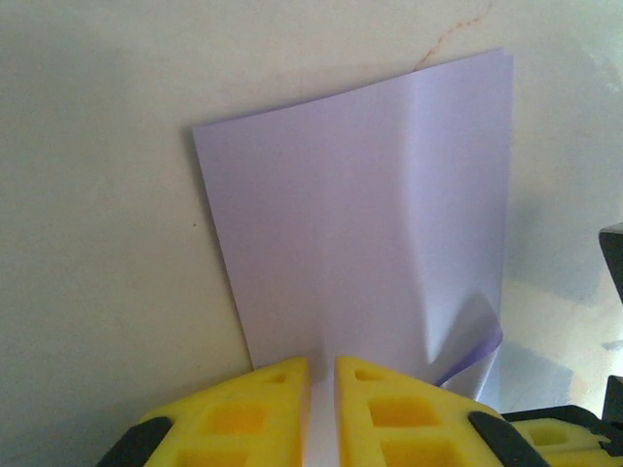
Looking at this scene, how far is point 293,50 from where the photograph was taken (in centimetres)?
7.1

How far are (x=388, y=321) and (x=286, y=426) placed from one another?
54 mm

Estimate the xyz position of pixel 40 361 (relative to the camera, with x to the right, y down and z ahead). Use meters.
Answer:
(-0.043, 0.020, 0.060)

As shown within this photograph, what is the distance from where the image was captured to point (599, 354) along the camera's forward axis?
251 mm

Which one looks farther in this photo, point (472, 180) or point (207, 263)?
point (472, 180)

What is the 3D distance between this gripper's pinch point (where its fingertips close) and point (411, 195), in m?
0.052

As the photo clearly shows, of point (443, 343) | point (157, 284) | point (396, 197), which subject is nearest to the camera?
point (157, 284)

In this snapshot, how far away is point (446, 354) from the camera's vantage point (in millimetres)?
133

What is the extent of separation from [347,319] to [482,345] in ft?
0.258

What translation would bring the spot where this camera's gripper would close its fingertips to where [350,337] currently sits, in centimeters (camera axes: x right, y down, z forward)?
(0.9, -0.7, 0.8)

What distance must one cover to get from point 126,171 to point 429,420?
0.067 metres

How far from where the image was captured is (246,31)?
0.065m

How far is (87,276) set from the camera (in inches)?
2.39

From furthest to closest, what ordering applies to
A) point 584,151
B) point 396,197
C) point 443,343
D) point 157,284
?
point 584,151, point 443,343, point 396,197, point 157,284

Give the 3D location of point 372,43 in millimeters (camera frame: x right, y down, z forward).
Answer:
(13, -41, 81)

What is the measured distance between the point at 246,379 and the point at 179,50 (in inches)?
2.42

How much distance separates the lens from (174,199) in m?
0.066

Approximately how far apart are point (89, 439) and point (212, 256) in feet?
0.127

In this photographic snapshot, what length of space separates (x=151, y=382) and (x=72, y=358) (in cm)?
1.5

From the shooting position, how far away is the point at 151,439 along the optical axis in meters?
0.058

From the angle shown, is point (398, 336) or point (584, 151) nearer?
point (398, 336)

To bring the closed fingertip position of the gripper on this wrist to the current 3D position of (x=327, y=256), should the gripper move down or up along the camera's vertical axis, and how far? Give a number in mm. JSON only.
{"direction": "up", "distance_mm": 29}

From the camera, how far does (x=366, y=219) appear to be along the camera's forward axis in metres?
0.094

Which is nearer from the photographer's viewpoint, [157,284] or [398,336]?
[157,284]

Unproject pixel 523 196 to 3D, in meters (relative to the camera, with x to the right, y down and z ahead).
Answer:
(0.076, -0.013, 0.137)

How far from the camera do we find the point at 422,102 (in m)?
0.095

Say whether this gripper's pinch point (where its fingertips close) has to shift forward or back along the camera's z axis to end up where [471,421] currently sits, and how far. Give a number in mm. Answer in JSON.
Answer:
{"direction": "back", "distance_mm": 33}
